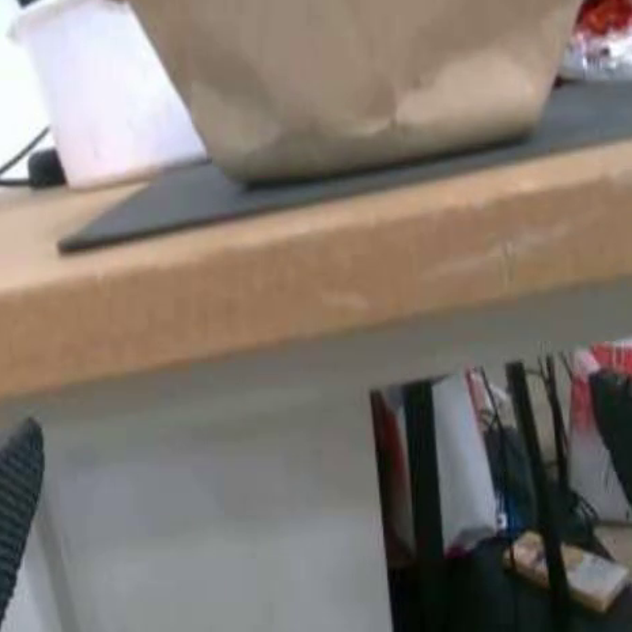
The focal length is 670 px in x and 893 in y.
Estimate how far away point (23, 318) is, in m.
0.166
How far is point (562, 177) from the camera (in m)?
0.156
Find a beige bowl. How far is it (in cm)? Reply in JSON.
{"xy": [345, 16], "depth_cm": 18.7}
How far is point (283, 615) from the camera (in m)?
0.929
